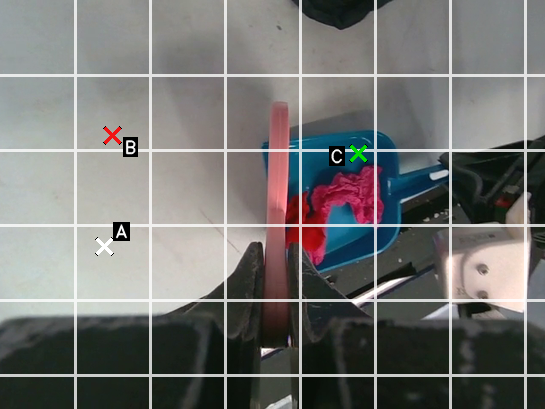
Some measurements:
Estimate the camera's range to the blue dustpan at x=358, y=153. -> Estimated at 32.3 centimeters.
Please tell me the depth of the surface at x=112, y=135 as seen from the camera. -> About 24.9 centimeters from the camera.
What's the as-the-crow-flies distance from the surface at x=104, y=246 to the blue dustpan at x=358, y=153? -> Close to 21.9 centimeters.
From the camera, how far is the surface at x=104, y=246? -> Maybe 26.7 centimeters.
